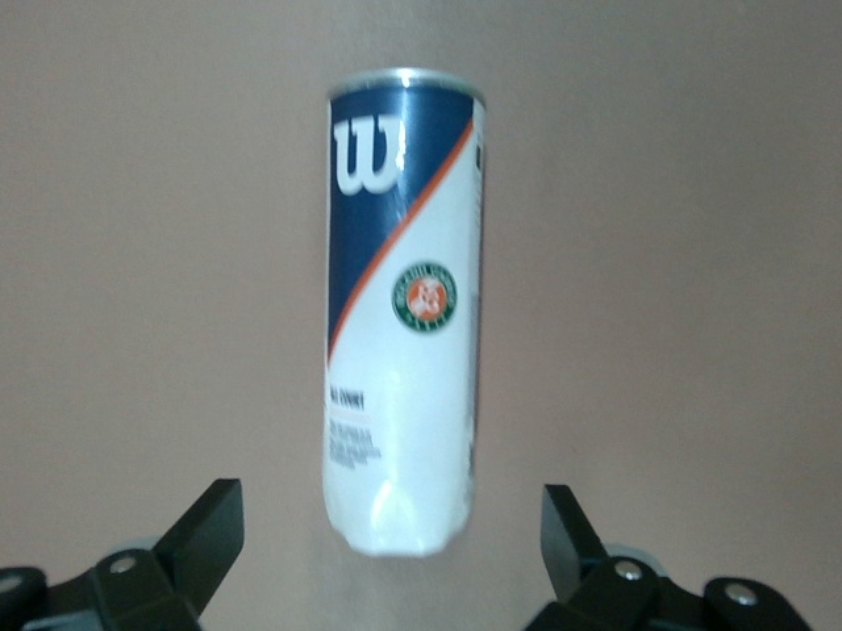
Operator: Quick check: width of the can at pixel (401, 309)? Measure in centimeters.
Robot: 6.8 centimeters
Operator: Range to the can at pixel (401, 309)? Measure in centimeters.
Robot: 21.5 centimeters
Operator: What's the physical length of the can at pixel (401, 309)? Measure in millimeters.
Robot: 211 millimeters
